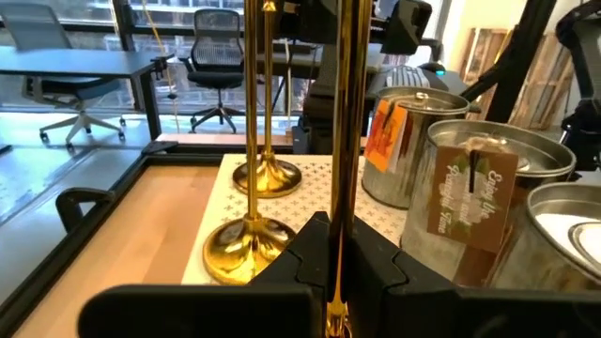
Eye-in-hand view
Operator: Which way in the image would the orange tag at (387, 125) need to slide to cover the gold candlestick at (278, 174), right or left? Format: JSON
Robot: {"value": "left"}
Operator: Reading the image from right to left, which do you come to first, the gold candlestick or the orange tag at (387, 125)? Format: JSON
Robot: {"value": "the orange tag"}
